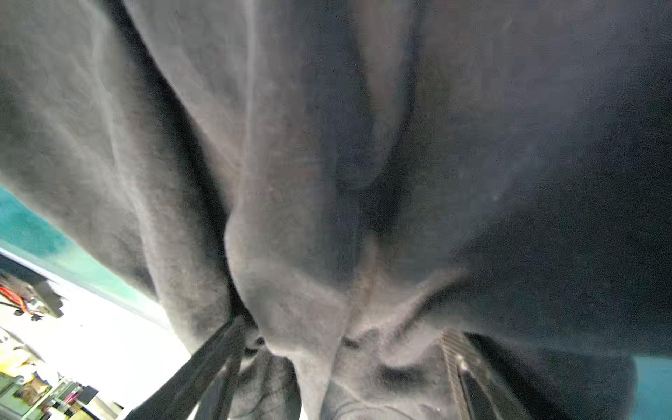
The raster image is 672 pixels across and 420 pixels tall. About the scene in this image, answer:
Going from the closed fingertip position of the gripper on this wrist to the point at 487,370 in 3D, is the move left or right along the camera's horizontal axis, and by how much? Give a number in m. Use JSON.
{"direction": "right", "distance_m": 0.046}

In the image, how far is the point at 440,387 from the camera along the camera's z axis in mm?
99

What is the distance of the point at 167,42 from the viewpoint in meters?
0.062

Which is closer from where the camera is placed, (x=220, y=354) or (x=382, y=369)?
(x=220, y=354)

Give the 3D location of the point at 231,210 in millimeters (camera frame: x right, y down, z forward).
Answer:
(-42, 5, 94)

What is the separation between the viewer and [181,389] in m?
0.061

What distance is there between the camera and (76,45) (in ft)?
0.240

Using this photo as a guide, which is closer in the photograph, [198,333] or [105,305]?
[198,333]

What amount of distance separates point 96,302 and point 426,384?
0.284m

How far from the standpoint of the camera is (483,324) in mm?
71

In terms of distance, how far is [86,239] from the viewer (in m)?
0.115

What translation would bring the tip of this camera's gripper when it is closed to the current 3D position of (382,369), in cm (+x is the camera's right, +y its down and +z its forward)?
(2.1, 2.0, 0.9)

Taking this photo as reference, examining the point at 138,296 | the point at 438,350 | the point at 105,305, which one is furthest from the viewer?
the point at 105,305

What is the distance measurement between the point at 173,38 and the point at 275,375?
0.139 metres

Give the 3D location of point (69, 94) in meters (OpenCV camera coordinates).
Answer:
(-0.096, -0.035, 0.084)

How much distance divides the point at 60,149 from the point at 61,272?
179mm

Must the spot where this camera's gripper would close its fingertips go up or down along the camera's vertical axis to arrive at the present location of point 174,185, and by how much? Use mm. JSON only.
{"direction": "up", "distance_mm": 55}

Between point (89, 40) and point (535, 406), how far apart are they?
0.157 m

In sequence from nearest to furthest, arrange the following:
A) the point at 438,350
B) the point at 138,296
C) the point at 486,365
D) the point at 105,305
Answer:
the point at 486,365
the point at 438,350
the point at 138,296
the point at 105,305

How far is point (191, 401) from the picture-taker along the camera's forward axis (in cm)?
6.4

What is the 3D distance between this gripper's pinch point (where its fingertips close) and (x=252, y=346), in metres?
0.040

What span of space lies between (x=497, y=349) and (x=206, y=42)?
0.121 meters

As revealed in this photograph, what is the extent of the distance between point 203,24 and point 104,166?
0.079 meters

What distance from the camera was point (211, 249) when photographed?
9.7 cm

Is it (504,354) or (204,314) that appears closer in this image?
(504,354)

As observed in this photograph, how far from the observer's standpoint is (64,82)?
0.271 ft

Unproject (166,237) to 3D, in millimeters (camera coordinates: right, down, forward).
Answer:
(-65, 14, 90)
